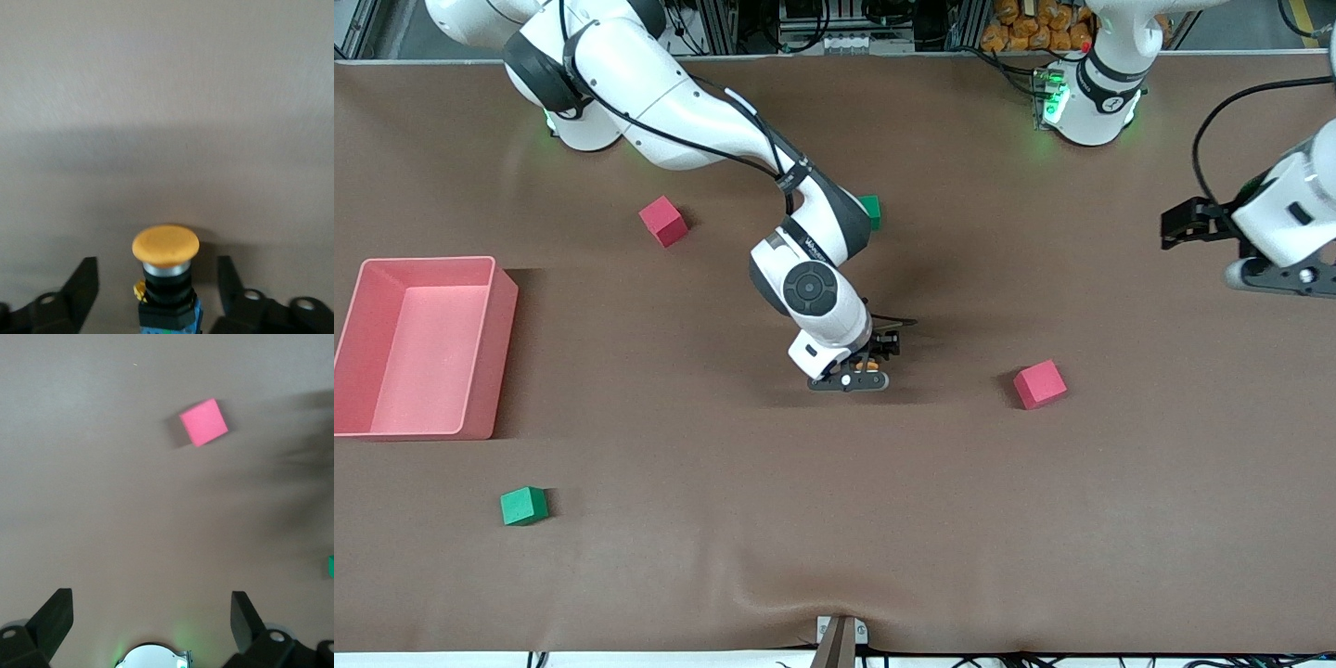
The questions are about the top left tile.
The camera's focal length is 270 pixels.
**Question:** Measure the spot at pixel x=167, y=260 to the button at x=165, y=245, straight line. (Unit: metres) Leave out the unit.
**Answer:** 0.010

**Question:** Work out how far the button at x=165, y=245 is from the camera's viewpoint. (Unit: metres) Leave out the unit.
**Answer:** 0.152

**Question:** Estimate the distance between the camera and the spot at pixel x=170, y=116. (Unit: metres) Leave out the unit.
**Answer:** 0.163

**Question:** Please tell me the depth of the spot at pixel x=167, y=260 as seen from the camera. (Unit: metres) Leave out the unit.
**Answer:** 0.144

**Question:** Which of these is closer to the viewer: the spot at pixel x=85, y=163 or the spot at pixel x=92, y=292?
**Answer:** spot at pixel x=92, y=292

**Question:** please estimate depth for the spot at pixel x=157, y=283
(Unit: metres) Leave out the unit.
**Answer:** 0.148

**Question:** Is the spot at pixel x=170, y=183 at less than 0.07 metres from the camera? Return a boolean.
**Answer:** False

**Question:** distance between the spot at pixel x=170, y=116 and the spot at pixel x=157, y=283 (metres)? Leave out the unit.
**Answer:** 0.096

